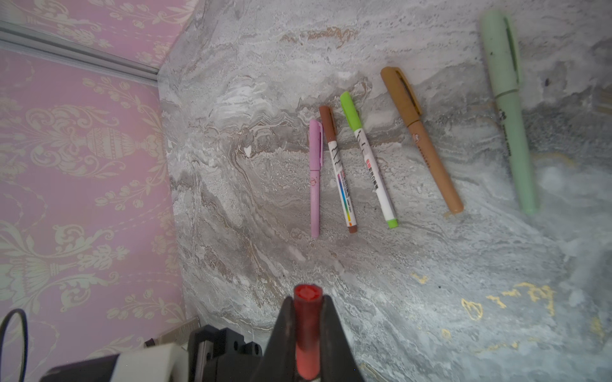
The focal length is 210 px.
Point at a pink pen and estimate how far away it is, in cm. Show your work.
Position in the image: (315, 136)
Opposite edges: (316, 120), (316, 237)
Span in the image = 237 - 120 = 117 px
Physical span ~ 13.7 cm
Distance from the camera = focal length * physical span / span in the image = 210 * 13.7 / 117 = 24.6 cm
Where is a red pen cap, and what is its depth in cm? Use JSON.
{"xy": [307, 292], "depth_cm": 8.7}
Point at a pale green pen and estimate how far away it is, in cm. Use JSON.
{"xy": [498, 35], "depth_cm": 15.1}
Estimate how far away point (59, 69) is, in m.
0.525
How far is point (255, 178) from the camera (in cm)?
35.8
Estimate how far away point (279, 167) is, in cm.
31.9
